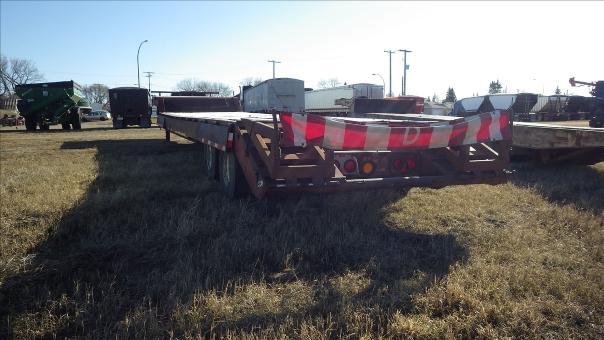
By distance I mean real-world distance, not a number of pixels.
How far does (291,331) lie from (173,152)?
371 inches

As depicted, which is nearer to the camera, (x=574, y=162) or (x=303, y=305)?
(x=303, y=305)

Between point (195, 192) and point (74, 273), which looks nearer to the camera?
point (74, 273)

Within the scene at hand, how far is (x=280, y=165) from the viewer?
3797 millimetres

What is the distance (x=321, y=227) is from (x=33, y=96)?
82.7ft

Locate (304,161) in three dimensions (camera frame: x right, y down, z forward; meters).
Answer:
(0.02, -0.09, 3.98)

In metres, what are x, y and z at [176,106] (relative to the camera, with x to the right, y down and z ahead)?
(-4.12, -2.10, 13.41)

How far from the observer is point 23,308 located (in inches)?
112

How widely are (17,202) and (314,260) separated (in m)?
4.18

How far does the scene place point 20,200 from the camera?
539cm

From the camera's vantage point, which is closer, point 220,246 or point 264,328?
point 264,328

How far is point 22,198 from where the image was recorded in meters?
5.48

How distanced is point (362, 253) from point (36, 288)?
8.87 feet

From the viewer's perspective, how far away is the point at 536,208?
5.45 m

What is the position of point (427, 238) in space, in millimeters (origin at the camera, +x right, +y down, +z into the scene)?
(1313, 716, 4262)

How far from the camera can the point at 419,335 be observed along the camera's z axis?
2.56 metres

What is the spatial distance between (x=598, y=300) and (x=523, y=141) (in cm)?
614

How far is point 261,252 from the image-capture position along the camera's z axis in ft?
12.3

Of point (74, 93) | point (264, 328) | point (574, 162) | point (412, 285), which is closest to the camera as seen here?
point (264, 328)

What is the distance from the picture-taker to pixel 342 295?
3006mm

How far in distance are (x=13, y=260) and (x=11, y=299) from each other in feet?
2.36

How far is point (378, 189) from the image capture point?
4332 mm

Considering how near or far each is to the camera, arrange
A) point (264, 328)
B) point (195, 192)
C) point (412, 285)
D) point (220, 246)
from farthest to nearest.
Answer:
1. point (195, 192)
2. point (220, 246)
3. point (412, 285)
4. point (264, 328)
